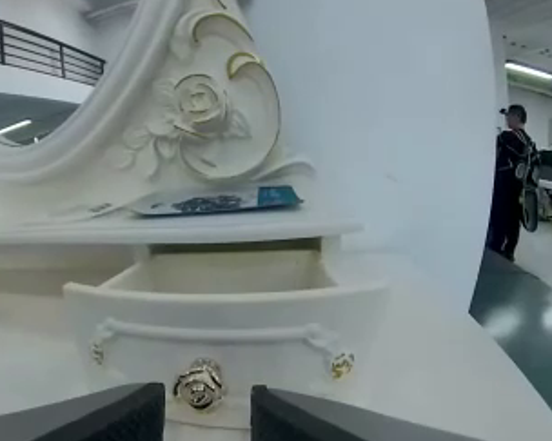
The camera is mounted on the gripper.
Give the depth of the point at (293,82) relative to the camera. A rough figure will do. Answer: 11 in
How far is the point at (324,26) to the point at (211,37)? A rough figure will do. Answer: 5 in
What's the depth of the point at (260,55) in this frame? A rough figure will do. Answer: 11 in
